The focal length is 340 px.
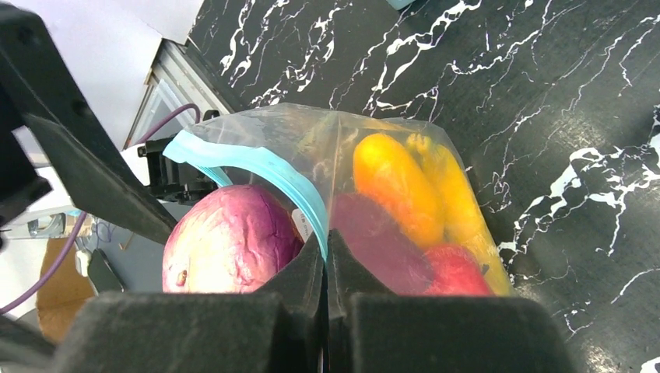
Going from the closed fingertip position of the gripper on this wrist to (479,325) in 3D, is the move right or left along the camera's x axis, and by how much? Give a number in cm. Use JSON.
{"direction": "right", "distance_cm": 1.6}

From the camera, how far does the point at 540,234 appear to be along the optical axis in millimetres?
302

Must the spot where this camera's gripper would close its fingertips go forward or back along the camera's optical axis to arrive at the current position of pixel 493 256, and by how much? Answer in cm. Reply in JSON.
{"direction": "forward", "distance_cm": 16.6}

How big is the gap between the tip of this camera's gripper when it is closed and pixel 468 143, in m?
0.242

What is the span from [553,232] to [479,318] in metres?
0.323

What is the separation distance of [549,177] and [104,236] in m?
0.844

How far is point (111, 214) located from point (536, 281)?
33.8cm

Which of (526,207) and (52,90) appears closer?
(52,90)

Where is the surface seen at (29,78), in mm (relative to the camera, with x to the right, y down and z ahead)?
(-125, -47, 139)

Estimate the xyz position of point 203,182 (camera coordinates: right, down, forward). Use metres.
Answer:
(-0.143, -0.009, 0.380)

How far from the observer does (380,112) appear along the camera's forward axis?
387mm

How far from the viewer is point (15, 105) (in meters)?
0.150

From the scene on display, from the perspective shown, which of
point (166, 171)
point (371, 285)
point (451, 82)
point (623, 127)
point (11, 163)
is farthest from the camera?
point (166, 171)

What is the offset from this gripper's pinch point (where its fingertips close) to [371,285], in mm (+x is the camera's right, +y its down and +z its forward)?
(12, 5, -64)

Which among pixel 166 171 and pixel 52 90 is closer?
pixel 52 90

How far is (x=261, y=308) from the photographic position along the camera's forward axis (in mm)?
34

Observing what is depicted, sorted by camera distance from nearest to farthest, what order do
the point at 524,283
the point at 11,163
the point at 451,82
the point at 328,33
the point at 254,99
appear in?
the point at 11,163 → the point at 524,283 → the point at 451,82 → the point at 328,33 → the point at 254,99

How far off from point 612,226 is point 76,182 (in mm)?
380

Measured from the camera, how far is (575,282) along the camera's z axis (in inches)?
11.37

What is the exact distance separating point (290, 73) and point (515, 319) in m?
0.464

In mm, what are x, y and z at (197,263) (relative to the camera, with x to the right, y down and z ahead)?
(-52, 29, 132)

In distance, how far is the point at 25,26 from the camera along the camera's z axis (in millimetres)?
138

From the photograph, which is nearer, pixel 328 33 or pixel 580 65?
pixel 580 65

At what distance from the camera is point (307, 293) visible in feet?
0.260

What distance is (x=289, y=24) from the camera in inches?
18.05

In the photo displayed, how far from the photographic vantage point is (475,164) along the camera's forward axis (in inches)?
13.06

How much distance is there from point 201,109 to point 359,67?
302mm
